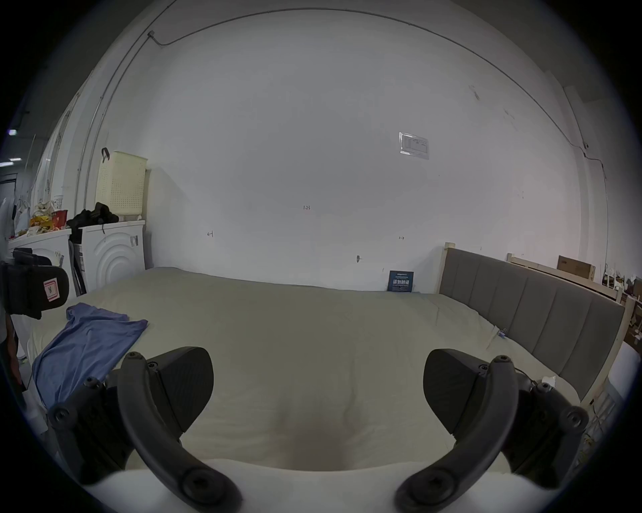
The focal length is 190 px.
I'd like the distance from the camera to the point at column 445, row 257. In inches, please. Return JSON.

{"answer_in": 42.3}

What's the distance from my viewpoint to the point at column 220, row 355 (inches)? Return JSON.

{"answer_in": 17.1}

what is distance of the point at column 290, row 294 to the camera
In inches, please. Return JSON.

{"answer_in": 37.7}

